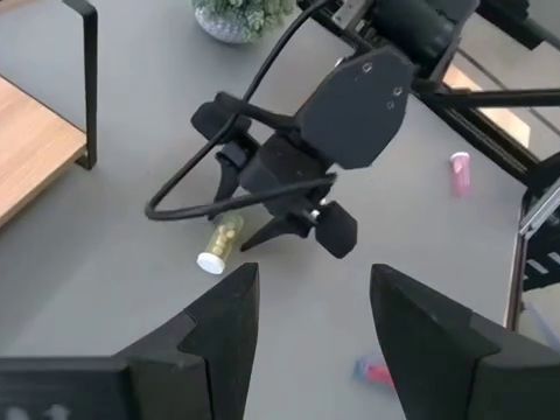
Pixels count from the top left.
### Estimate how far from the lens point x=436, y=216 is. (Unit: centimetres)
Point x=436, y=216 sits about 53.2 cm away.

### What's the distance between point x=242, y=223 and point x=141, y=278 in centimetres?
Looks like 11.5 cm.

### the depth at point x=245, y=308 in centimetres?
About 8.2 cm from the camera.

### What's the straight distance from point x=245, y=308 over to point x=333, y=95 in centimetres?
Best guess: 18.6 cm.

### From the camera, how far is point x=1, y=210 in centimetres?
28.2 cm, roughly.

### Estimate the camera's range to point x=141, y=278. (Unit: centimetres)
Approximately 34.3 cm.

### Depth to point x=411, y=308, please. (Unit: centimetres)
It's 7.8 cm away.

